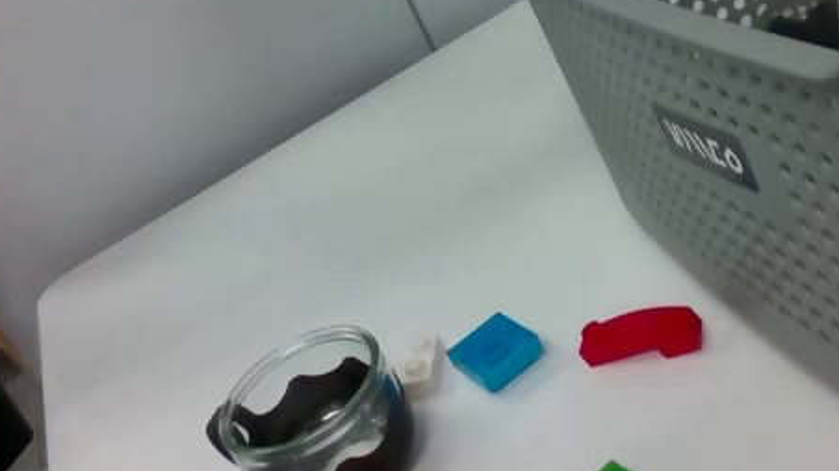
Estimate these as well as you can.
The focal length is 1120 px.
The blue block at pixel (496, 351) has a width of 34 mm.
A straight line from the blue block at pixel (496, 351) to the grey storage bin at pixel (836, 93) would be 245 mm long.
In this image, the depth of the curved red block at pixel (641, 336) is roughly 464 mm.
